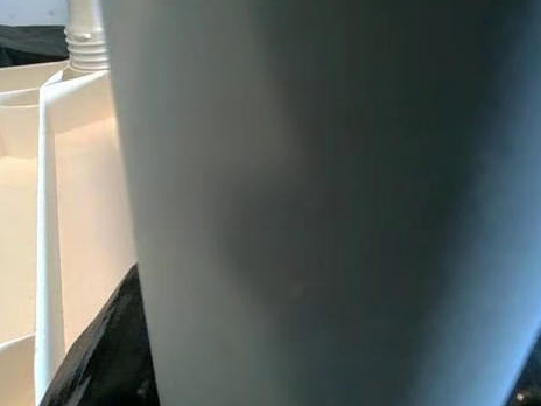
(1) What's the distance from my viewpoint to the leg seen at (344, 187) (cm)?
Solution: ~4.6 centimeters
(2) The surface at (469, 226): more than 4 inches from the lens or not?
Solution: no
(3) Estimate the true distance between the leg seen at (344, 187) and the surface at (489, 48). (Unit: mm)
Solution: ~17 millimeters
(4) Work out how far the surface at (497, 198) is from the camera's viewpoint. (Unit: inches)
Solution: ~1.9 inches
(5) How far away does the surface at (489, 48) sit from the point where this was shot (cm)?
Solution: ~4.1 centimeters
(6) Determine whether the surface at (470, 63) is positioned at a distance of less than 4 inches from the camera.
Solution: yes
